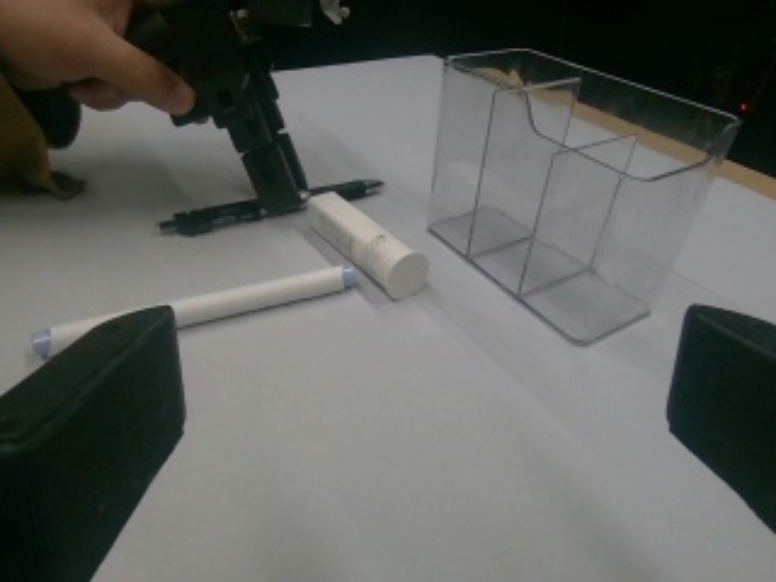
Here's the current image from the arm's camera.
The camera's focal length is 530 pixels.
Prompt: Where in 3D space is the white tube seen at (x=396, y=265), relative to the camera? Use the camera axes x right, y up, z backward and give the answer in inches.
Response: [0.5, 0.5, -10.1]

